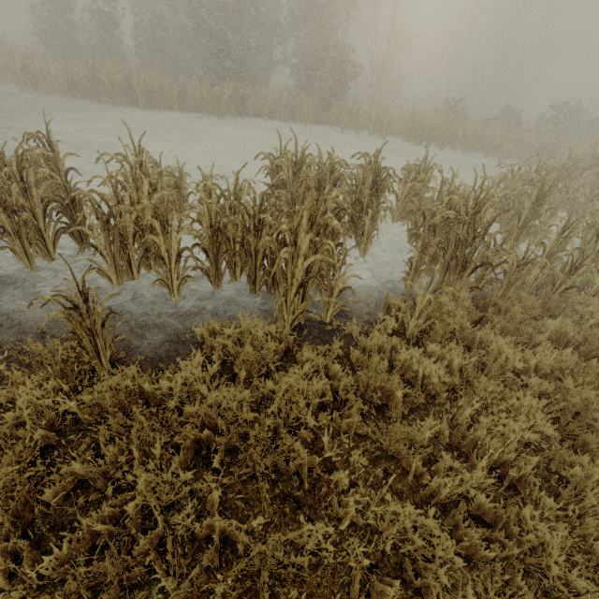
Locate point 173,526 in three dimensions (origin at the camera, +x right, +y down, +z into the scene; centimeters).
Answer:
(-94, 170, 224)

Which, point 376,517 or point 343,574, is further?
point 376,517

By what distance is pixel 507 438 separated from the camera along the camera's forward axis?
301cm

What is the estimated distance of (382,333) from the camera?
4348 mm

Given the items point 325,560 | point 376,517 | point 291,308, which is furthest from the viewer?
point 291,308

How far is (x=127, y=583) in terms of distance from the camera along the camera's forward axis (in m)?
2.05

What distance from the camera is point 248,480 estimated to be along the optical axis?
268 centimetres

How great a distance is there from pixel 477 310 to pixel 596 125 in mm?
27426

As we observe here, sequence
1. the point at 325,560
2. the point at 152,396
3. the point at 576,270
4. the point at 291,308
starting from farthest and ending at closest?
the point at 576,270, the point at 291,308, the point at 152,396, the point at 325,560

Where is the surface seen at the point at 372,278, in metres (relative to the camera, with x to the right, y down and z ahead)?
(1.40, -0.41, 5.79)

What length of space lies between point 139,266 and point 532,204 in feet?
25.9

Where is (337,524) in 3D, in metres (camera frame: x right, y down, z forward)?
(0.32, 1.88, 2.50)

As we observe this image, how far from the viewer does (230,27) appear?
61.1 ft

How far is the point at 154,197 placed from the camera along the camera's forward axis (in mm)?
4430

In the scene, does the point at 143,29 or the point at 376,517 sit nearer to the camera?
the point at 376,517

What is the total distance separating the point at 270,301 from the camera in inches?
190

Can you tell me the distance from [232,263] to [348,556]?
3864 mm

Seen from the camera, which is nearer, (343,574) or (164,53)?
(343,574)

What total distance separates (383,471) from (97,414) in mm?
2822

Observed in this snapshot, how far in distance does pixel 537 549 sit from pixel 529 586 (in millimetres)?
268

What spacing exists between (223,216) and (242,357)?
2080mm

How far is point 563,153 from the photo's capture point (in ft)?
53.4
